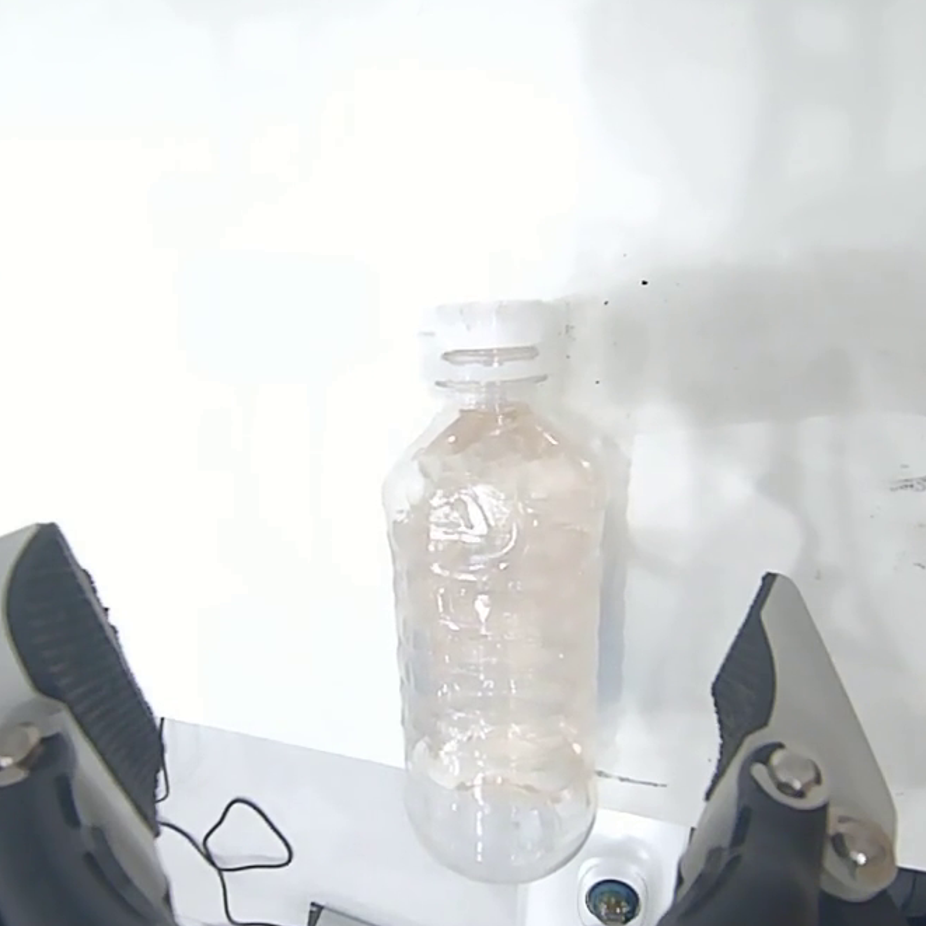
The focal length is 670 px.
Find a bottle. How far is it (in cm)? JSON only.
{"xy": [496, 502], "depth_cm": 19.1}
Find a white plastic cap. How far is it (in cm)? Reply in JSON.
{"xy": [484, 357], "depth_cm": 17.8}
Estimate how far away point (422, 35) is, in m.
0.19
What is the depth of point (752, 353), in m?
0.20
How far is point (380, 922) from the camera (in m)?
1.22
